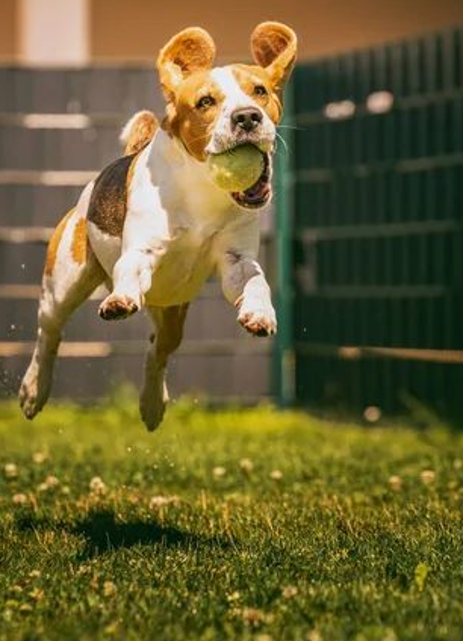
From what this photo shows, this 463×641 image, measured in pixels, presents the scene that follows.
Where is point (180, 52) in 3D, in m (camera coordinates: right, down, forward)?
(-0.17, -0.87, 5.93)

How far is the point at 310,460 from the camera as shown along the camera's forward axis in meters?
8.41

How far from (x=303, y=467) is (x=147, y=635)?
3.72 metres

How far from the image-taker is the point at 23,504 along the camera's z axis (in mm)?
6869

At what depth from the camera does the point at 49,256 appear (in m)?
6.74

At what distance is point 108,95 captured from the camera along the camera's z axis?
1115 cm

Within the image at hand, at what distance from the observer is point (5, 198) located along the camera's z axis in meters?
11.1

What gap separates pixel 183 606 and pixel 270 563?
70 cm

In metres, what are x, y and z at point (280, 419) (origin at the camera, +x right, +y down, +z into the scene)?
(0.30, 0.60, 11.00)

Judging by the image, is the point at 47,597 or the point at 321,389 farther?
the point at 321,389

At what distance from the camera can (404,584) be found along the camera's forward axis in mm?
4994

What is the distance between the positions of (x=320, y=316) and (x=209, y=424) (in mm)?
1020

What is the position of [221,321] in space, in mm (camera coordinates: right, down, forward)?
(-60, 5, 11209)

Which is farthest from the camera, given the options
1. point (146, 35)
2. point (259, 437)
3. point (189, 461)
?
point (146, 35)

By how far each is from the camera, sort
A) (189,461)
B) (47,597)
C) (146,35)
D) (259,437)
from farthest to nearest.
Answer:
(146,35) > (259,437) > (189,461) > (47,597)

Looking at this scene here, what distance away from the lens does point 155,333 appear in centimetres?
667

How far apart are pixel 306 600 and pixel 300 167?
693 cm

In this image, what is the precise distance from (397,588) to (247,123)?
4.83ft

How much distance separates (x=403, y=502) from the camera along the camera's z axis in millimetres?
6929

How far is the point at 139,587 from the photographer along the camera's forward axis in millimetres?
4985

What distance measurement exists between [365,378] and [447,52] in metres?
2.00

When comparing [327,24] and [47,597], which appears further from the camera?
[327,24]
